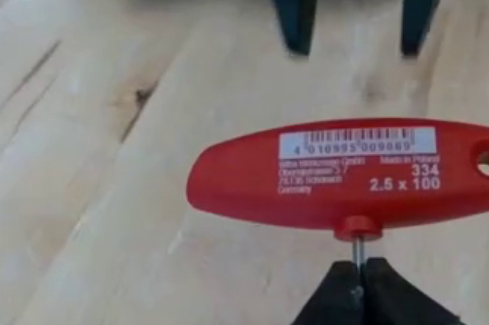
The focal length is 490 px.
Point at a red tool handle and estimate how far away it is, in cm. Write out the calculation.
Pixel: (355, 177)
Opposite edges: (362, 120), (369, 238)
Apparent size = √((369 - 362)² + (238 - 120)²) = 118 px
Actual size ≈ 2.5 cm
Depth = focal length · actual size / apparent size = 490 · 2.5 / 118 = 10.4 cm
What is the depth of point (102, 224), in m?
0.20
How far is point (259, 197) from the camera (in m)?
0.11
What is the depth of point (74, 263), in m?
0.20
